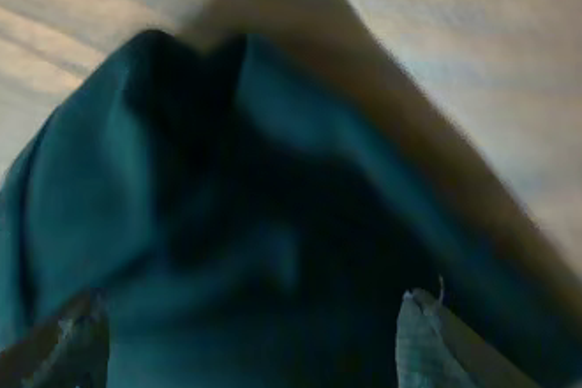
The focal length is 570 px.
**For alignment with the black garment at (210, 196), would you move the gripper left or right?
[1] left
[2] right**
[1] left

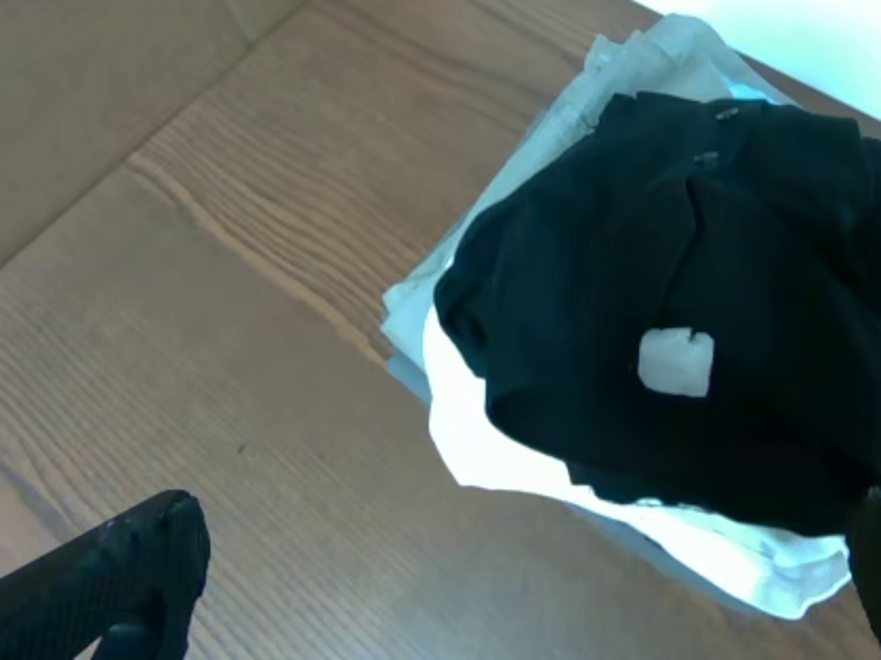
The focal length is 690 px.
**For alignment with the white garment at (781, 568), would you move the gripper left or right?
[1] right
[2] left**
[1] right

